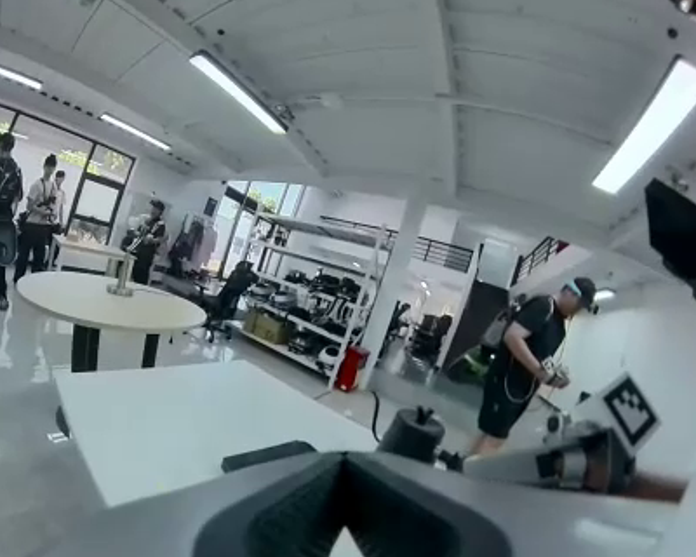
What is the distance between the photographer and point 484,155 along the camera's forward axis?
2.447m

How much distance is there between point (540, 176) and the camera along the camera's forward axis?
2.335 m

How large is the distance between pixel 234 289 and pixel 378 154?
243.4 centimetres

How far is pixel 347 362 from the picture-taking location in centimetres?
286.8

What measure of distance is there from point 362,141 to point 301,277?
1793 mm

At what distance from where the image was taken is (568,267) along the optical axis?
132.05 inches

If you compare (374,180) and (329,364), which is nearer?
(329,364)

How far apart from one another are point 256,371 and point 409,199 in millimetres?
3116

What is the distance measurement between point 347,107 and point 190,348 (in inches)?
118.59

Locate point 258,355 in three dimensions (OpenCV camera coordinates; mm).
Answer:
(-1113, 944, 3029)

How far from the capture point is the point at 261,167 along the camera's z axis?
173.04 inches

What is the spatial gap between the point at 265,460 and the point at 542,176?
3190mm

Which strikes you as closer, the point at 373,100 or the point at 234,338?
the point at 373,100

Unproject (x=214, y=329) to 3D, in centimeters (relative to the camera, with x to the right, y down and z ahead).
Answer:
(-181.0, 66.2, 325.4)

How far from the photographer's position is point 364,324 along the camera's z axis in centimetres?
330.8

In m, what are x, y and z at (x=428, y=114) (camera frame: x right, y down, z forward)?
(0.732, -1.511, 2.211)

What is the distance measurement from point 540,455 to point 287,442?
43.3cm

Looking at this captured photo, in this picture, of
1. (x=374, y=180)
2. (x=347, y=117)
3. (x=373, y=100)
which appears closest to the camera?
(x=373, y=100)

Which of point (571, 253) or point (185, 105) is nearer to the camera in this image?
point (185, 105)

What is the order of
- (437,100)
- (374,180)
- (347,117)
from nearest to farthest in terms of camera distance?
(437,100)
(347,117)
(374,180)

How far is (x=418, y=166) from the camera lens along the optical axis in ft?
10.428

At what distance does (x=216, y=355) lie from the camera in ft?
8.533

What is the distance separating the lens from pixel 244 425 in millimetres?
484
